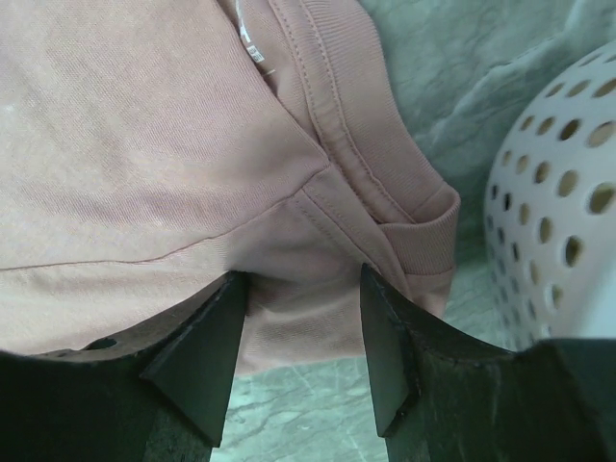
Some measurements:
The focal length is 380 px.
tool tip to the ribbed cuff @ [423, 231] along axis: 0.6 cm
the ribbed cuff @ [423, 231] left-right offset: Right 4.4 cm
